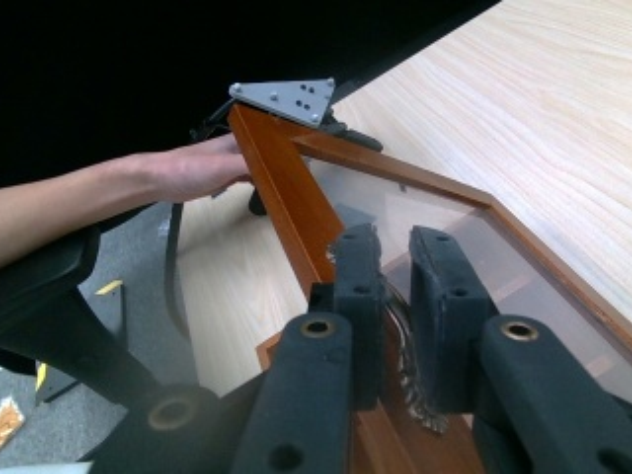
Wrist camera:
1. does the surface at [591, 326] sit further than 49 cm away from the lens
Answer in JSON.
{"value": false}
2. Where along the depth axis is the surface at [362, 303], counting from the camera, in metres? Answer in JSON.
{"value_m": 0.080}
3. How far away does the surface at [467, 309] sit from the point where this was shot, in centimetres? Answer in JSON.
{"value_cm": 7.6}
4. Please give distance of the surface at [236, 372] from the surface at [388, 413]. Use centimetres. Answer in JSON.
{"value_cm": 30.7}
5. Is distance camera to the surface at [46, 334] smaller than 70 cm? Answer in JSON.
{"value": true}
